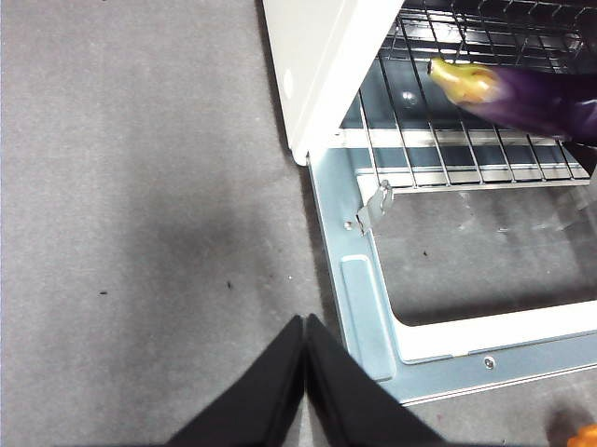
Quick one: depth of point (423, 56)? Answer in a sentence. In camera coordinates, point (423, 56) has a depth of 36.4 cm.
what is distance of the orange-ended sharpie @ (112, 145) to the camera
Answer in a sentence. I can't find the orange-ended sharpie in this picture.
